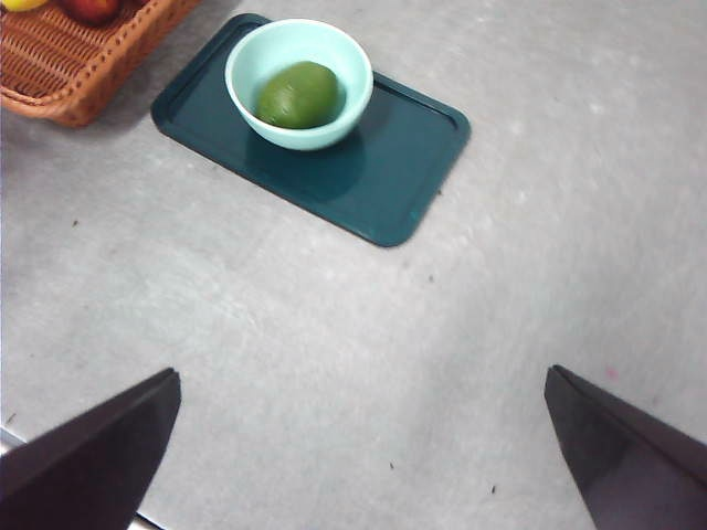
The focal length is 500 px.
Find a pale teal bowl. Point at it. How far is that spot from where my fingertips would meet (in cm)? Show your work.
Where the fingertips would meet: pixel (366, 383), depth ≈ 12.3 cm
Pale teal bowl: pixel (354, 77), depth ≈ 43.8 cm
Forward = object depth - fingertip depth = 43.8 - 12.3 = 31.5 cm
Right of the fingertips ≈ -0.8 cm
Down from the fingertips ≈ -19.3 cm
Straight-line distance = √(forward² + right² + down²) = √(31.5² + (-0.8)² + (-19.3)²) = 37.0 cm
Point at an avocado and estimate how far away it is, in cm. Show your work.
Position in the image: (299, 93)
Edges: (260, 94), (337, 94)
Size in the image = 337 - 260 = 77 px
Real size ≈ 6.5 cm
Depth = focal length × real size / size in the image = 500 × 6.5 / 77 = 42.2 cm
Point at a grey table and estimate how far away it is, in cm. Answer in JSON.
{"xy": [333, 366], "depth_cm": 38.7}
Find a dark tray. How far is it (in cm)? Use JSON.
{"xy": [409, 166], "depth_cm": 45.8}
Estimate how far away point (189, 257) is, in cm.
41.2
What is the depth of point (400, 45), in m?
0.517
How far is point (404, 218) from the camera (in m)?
0.436
